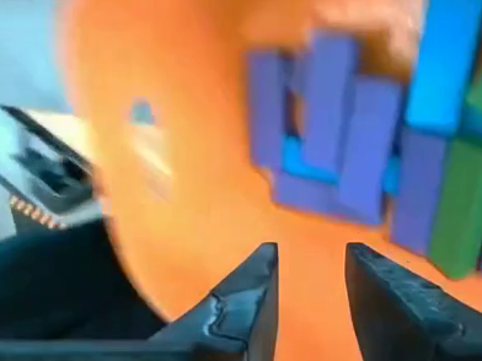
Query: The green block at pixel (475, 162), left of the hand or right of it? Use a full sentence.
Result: To center on the green block at pixel (475, 162), the arm must translate right.
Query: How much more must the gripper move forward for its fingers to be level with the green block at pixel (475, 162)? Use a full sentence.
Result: For the fingertips to be even with the green block at pixel (475, 162), the arm must advance 3.8 inches.
